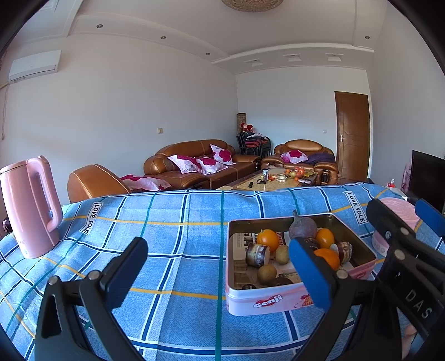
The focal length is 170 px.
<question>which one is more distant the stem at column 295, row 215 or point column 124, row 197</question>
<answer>point column 124, row 197</answer>
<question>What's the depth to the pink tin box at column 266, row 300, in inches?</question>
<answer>5.5 inches</answer>
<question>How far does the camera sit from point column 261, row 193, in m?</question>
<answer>0.360 metres</answer>
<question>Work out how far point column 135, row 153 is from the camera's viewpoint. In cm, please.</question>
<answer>225.6 centimetres</answer>
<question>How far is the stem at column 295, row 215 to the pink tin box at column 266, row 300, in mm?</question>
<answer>174 millimetres</answer>
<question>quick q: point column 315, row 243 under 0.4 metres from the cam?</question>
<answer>yes</answer>
